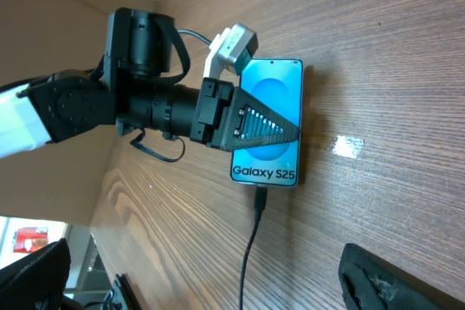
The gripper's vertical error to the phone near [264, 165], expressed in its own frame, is 6.2 cm down.
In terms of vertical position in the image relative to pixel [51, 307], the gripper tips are further up.
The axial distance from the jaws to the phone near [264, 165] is 18.9 cm.
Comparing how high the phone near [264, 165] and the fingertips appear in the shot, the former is higher.
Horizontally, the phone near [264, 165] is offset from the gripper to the right.
